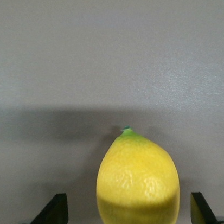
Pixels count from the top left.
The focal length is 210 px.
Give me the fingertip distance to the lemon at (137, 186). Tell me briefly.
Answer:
Distance from the fingertips to the lemon at (137, 186): 3.7 cm.
